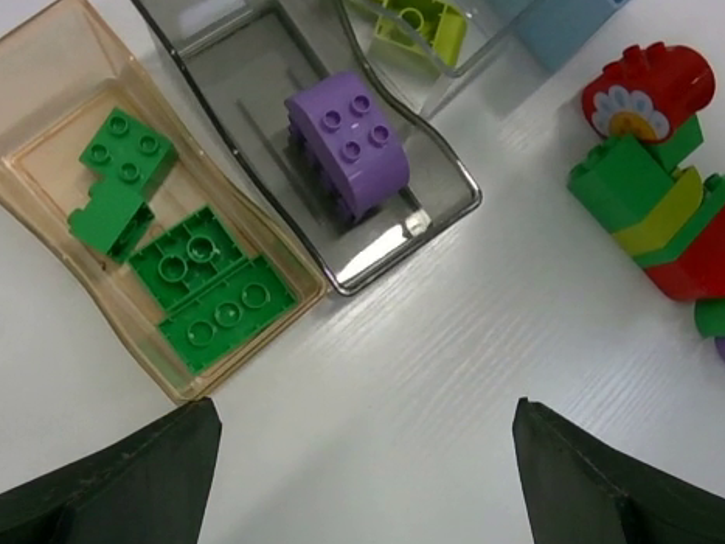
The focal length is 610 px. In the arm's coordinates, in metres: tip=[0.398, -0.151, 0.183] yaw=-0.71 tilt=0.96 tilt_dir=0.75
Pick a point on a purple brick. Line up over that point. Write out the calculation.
Purple brick: pixel (351, 143)
Where the gripper would land: (325, 402)
Offset right in the picture ≈ 0.008 m
Offset up in the picture ≈ 0.115 m
Picture right, in the arm's axes = (cos(yaw), sin(yaw)) = (cos(-0.71), sin(-0.71)) = (0.758, -0.652)
Picture up, in the arm's axes = (-sin(yaw), cos(yaw)) = (0.652, 0.758)
Move = offset right × picture right + offset up × picture up = 0.008 × (0.758, -0.652) + 0.115 × (0.652, 0.758) = (0.081, 0.082) m
New position = tip + move = (0.398, -0.151) + (0.081, 0.082) = (0.479, -0.069) m
Length of the move = √(0.081² + 0.082²) = 0.115 m
Lined up before the move (within 0.02 m)? 0.115 ≥ 0.02, so no
